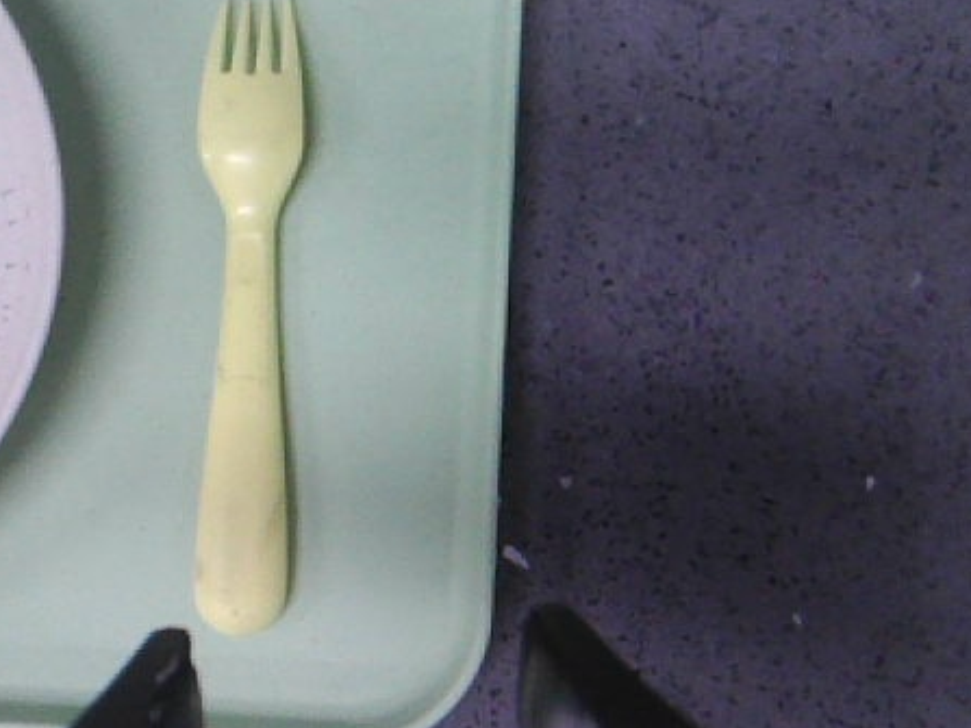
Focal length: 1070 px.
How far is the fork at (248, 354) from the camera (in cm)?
26.5
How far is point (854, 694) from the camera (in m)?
0.256
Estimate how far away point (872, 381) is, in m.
0.262
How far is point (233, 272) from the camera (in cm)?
26.2
